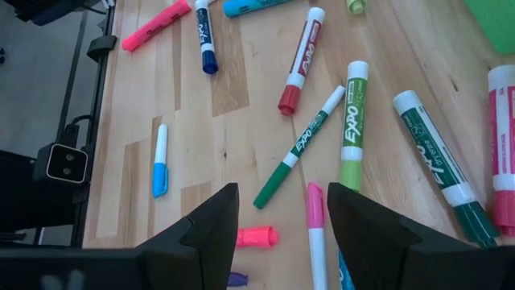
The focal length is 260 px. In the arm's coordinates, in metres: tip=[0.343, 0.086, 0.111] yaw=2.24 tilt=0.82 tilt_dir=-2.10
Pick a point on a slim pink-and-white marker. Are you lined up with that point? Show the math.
Slim pink-and-white marker: at (315, 234)
Spot straight below the gripper: (323, 221)
Gap right in the image ≈ -0.007 m
Gap up in the image ≈ -0.010 m
Image right, in the arm's axes = (cos(yaw), sin(yaw)) = (cos(2.24), sin(2.24)) = (-0.620, 0.784)
Image up, in the arm's axes = (-sin(yaw), cos(yaw)) = (-0.784, -0.620)
Move = gap right · image right + gap up · image up = -0.007 · (-0.620, 0.784) + (-0.010) · (-0.784, -0.620) = (0.012, 0.001) m
New position = tip + move = (0.343, 0.086) + (0.012, 0.001) = (0.355, 0.087) m
Distance to move = √(0.012² + 0.001²) = 0.012 m
Lined up (within 0.02 m)? 0.012 < 0.02, so yes
